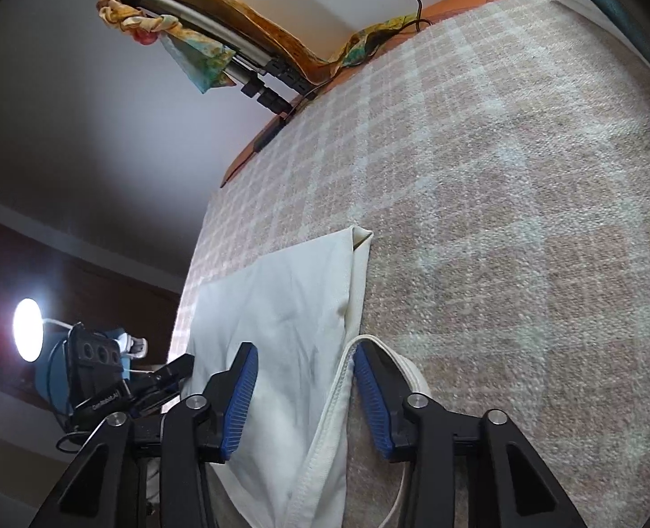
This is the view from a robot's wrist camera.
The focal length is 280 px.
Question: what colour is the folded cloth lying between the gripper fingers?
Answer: the folded cloth is white.

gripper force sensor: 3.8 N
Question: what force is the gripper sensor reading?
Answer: the gripper force sensor reads 3.8 N.

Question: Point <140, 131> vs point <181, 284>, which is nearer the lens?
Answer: Point <140, 131>

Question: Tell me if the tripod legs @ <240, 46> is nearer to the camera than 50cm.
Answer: Yes

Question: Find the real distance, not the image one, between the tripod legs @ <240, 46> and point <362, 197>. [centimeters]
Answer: 25.3cm

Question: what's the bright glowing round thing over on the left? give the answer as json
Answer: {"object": "lamp"}

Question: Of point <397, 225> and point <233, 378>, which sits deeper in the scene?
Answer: Point <397, 225>

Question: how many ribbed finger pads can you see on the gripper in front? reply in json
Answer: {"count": 2}

